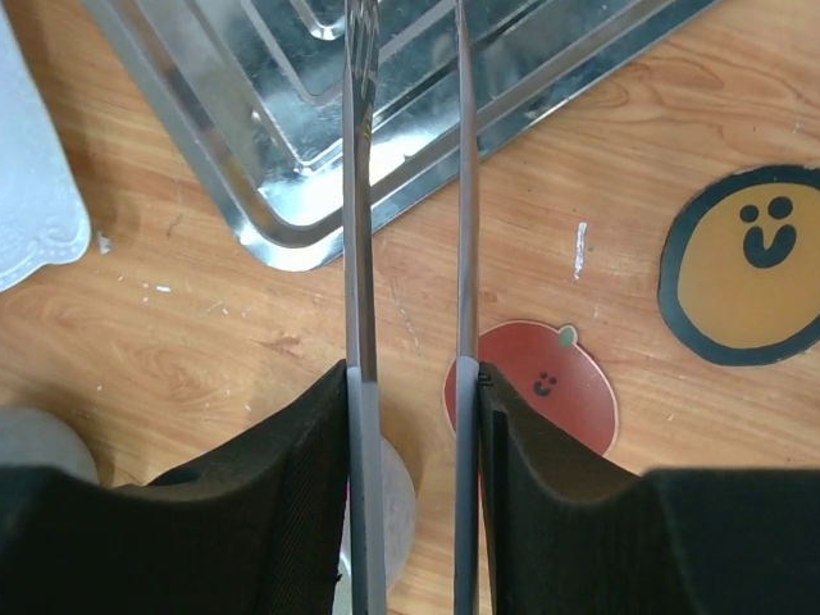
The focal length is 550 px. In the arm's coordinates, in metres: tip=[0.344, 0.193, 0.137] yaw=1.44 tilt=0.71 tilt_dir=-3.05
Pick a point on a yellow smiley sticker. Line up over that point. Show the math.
Yellow smiley sticker: at (768, 246)
Going straight down, the gripper lands at: (476, 302)
Error right in the image ≈ 0.127 m
Error up in the image ≈ 0.029 m
Image right, in the arm's axes = (cos(yaw), sin(yaw)) = (cos(1.44), sin(1.44)) = (0.130, 0.991)
Image up, in the arm's axes = (-sin(yaw), cos(yaw)) = (-0.991, 0.130)
Move = error right × image right + error up × image up = 0.127 × (0.130, 0.991) + 0.029 × (-0.991, 0.130) = (-0.012, 0.130) m
Target = tip + move = (0.344, 0.193) + (-0.012, 0.130) = (0.332, 0.323) m
Distance to move = √((-0.012)² + 0.130²) = 0.131 m
Lined up to begin with (within 0.02 m)? 0.131 ≥ 0.02, so no
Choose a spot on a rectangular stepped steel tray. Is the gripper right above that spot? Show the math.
Rectangular stepped steel tray: at (232, 60)
Going straight down, the gripper lands at: (476, 302)
Error right in the image ≈ -0.119 m
Error up in the image ≈ 0.115 m
Image right, in the arm's axes = (cos(yaw), sin(yaw)) = (cos(1.44), sin(1.44)) = (0.130, 0.991)
Image up, in the arm's axes = (-sin(yaw), cos(yaw)) = (-0.991, 0.130)
Move = error right × image right + error up × image up = -0.119 × (0.130, 0.991) + 0.115 × (-0.991, 0.130) = (-0.129, -0.103) m
Target = tip + move = (0.344, 0.193) + (-0.129, -0.103) = (0.215, 0.090) m
Distance to move = √((-0.129)² + (-0.103)²) = 0.165 m
Lined up (within 0.02 m)? 0.165 ≥ 0.02, so no
